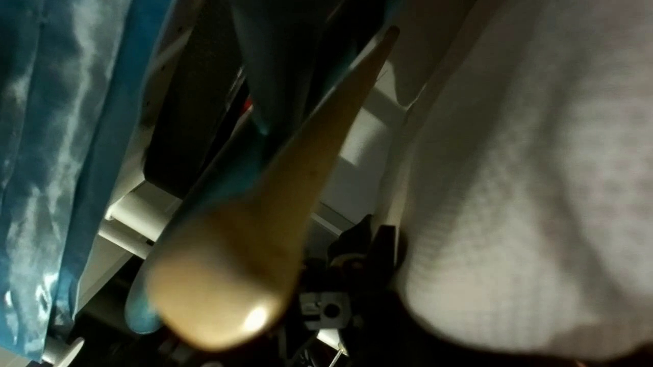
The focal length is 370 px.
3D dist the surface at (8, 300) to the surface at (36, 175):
60 millimeters
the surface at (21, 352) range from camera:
148 millimeters
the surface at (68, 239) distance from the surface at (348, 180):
405 millimeters
